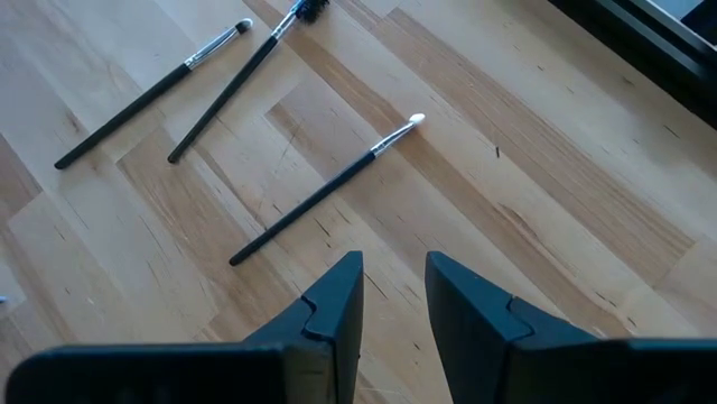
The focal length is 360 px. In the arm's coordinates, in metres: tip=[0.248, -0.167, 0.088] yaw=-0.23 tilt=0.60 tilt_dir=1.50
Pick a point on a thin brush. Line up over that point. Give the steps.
Thin brush: pixel (376, 150)
Going straight down, the gripper lands at: (400, 276)
Gap right in the image ≈ -0.013 m
Gap up in the image ≈ 0.074 m
Image right, in the arm's axes = (cos(yaw), sin(yaw)) = (cos(-0.23), sin(-0.23)) = (0.974, -0.228)
Image up, in the arm's axes = (-sin(yaw), cos(yaw)) = (0.228, 0.974)
Move = gap right · image right + gap up · image up = -0.013 · (0.974, -0.228) + 0.074 · (0.228, 0.974) = (0.004, 0.075) m
Goal = tip + move = (0.248, -0.167) + (0.004, 0.075) = (0.252, -0.092) m
Distance to move = √(0.004² + 0.075²) = 0.075 m
Lined up already (within 0.02 m)? 0.075 ≥ 0.02, so no
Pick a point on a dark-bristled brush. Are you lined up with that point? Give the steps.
Dark-bristled brush: pixel (240, 28)
Going straight down, the gripper lands at: (400, 276)
Gap right in the image ≈ -0.104 m
Gap up in the image ≈ 0.160 m
Image right, in the arm's axes = (cos(yaw), sin(yaw)) = (cos(-0.23), sin(-0.23)) = (0.974, -0.228)
Image up, in the arm's axes = (-sin(yaw), cos(yaw)) = (0.228, 0.974)
Move = gap right · image right + gap up · image up = -0.104 · (0.974, -0.228) + 0.160 · (0.228, 0.974) = (-0.065, 0.180) m
Goal = tip + move = (0.248, -0.167) + (-0.065, 0.180) = (0.183, 0.013) m
Distance to move = √((-0.065)² + 0.180²) = 0.191 m
Lined up (within 0.02 m)? 0.191 ≥ 0.02, so no
